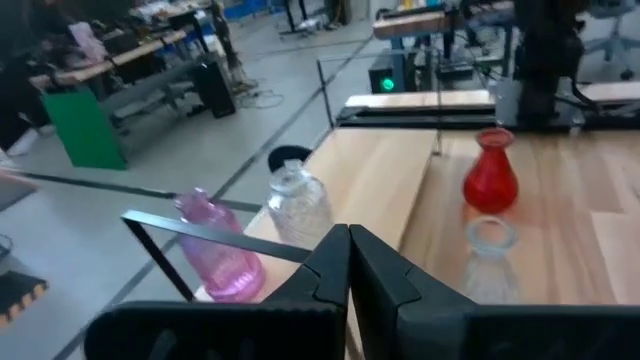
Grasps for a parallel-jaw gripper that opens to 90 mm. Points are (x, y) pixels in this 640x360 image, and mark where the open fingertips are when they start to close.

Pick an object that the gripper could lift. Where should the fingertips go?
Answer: [[465, 159], [520, 161]]

